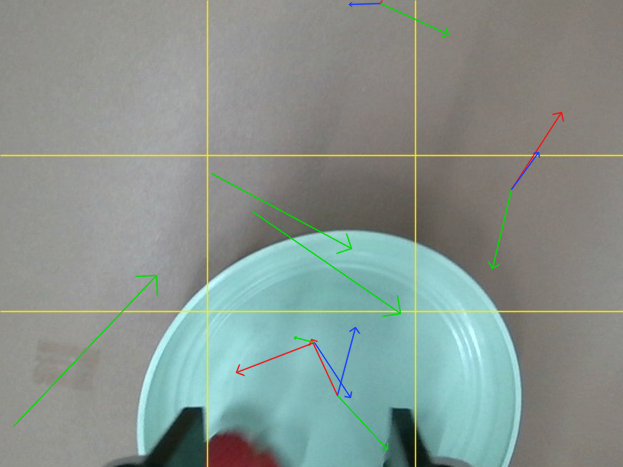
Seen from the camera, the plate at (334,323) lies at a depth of 24.2 centimetres.
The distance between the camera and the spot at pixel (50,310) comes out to 22.8 centimetres.
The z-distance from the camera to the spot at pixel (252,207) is 23.6 centimetres.
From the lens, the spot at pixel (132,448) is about 23.8 centimetres away.
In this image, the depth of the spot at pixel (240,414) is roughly 23.9 centimetres.
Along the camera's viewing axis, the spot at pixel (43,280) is 22.7 centimetres out.
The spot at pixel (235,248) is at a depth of 23.7 centimetres.
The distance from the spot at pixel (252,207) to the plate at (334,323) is 7.5 centimetres.
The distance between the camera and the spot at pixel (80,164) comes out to 22.5 centimetres.
